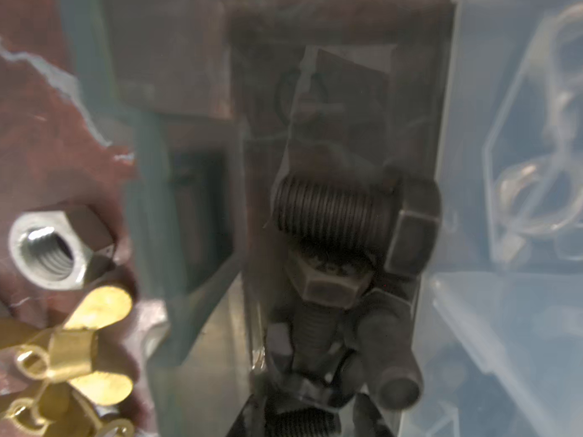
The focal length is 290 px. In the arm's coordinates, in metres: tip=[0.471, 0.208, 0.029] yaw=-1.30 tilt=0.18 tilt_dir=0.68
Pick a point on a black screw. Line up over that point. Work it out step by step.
Black screw: pixel (308, 427)
Going straight down, the gripper lands at: (303, 392)
Gap right in the image ≈ 0.003 m
Gap up in the image ≈ -0.009 m
Image right, in the arm's axes = (cos(yaw), sin(yaw)) = (cos(-1.30), sin(-1.30)) = (0.267, -0.964)
Image up, in the arm's axes = (-sin(yaw), cos(yaw)) = (0.964, 0.267)
Move = gap right × image right + gap up × image up = 0.003 × (0.267, -0.964) + (-0.009) × (0.964, 0.267) = (-0.008, -0.005) m
New position = tip + move = (0.471, 0.208) + (-0.008, -0.005) = (0.463, 0.203) m
Distance to move = √((-0.008)² + (-0.005)²) = 0.009 m
Lined up to begin with (within 0.02 m)? 0.009 < 0.02, so yes
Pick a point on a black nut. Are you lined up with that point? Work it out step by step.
Black nut: pixel (330, 280)
Going straight down, the gripper lands at: (303, 392)
Gap right in the image ≈ 0.009 m
Gap up in the image ≈ 0.046 m
Image right, in the arm's axes = (cos(yaw), sin(yaw)) = (cos(-1.30), sin(-1.30)) = (0.267, -0.964)
Image up, in the arm's axes = (-sin(yaw), cos(yaw)) = (0.964, 0.267)
Move = gap right × image right + gap up × image up = 0.009 × (0.267, -0.964) + 0.046 × (0.964, 0.267) = (0.047, 0.004) m
New position = tip + move = (0.471, 0.208) + (0.047, 0.004) = (0.518, 0.212) m
Distance to move = √(0.047² + 0.004²) = 0.047 m
Lined up (within 0.02 m)? 0.047 ≥ 0.02, so no
